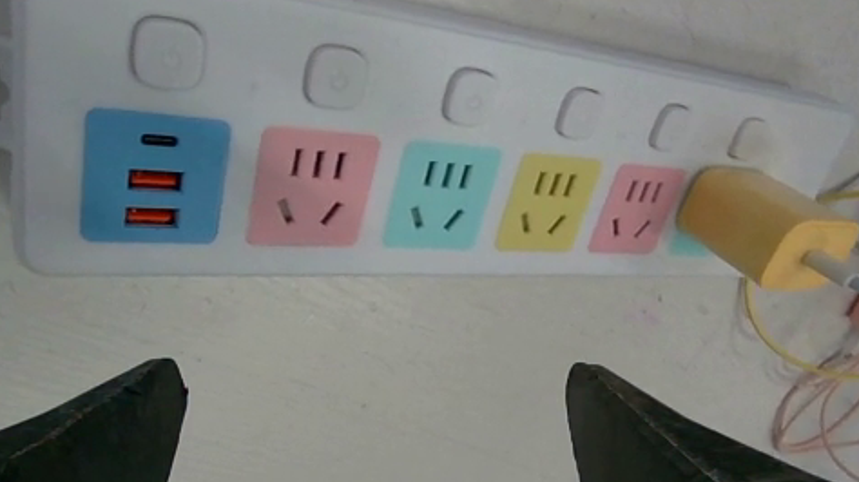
1. If the gripper ignored the item closer to the image's bottom edge, which of the white power strip or the yellow plug would it pick?
the white power strip
2. Numbering the items starting from the image's left edge, which gets number 1, the yellow plug or the white power strip?
the white power strip
3. Want the yellow plug closer to the image centre? Push it from which side, left or right?
right
4. Trimming one side off the image so that the white power strip stays in, which side goes, the left or right?
right
5. Sorting the white power strip and the yellow plug by pixel row counted from the top, largest first, which ends up first in the list: the yellow plug or the white power strip?
the yellow plug
